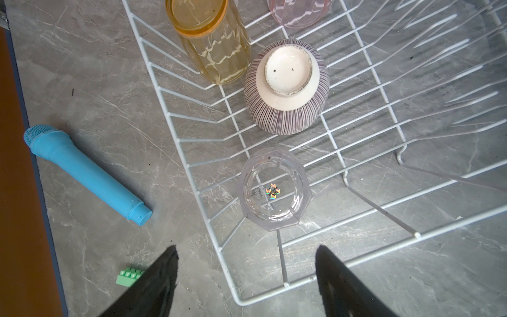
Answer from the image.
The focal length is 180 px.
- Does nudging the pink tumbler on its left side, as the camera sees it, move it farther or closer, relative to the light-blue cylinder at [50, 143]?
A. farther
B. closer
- A
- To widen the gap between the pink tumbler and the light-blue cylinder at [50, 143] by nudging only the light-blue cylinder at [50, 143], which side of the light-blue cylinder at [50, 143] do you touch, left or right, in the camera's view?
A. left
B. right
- B
